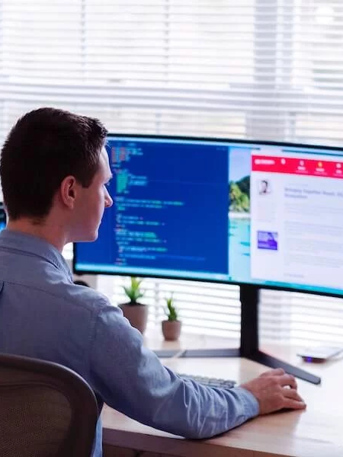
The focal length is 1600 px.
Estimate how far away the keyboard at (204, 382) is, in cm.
373.6
